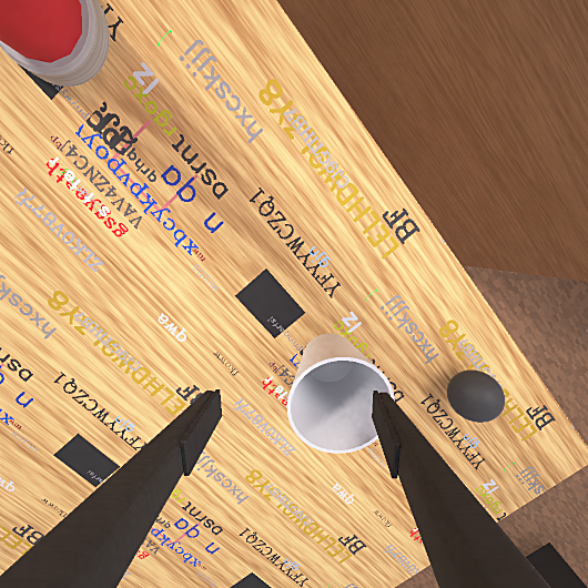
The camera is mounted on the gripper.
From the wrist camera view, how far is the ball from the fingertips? Approx. 24.4cm
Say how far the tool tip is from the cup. Approx. 18.5cm
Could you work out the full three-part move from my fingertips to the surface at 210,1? Left by 8.6cm, then up by 28.4cm, then forward by 18.0cm
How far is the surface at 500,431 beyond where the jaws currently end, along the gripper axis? Approx. 20.0cm
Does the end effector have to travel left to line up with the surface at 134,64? Yep
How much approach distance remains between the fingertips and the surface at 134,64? Approx. 17.7cm
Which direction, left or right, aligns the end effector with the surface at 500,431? Right
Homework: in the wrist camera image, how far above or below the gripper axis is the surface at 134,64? Up by 23.5cm
